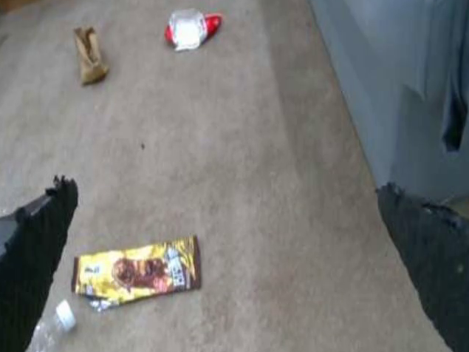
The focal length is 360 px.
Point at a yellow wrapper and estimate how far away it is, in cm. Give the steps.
Pixel: (136, 272)
Edges: (71, 285), (199, 263)
Size in pixels = sqrt((199 - 71)^2 + (285 - 263)^2) = 130 px
Actual size: about 21.0 cm
Depth = focal length * actual size / size in pixels = 360 * 21.0 / 130 = 58.2 cm
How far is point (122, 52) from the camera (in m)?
1.062
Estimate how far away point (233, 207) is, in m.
0.616
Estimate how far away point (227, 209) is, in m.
0.617
